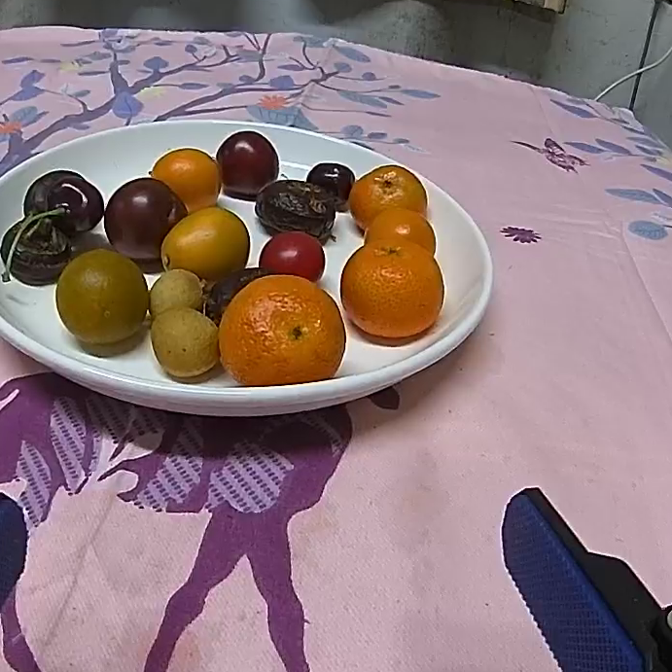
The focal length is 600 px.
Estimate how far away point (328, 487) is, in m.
0.205
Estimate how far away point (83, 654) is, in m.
0.150
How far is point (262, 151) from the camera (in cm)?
34.4
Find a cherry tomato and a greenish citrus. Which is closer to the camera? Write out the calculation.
Cherry tomato: pixel (293, 256), depth ≈ 26.8 cm
Greenish citrus: pixel (100, 297), depth ≈ 22.4 cm
Compare the depths: 22.4 < 26.8
Closer to the camera: greenish citrus
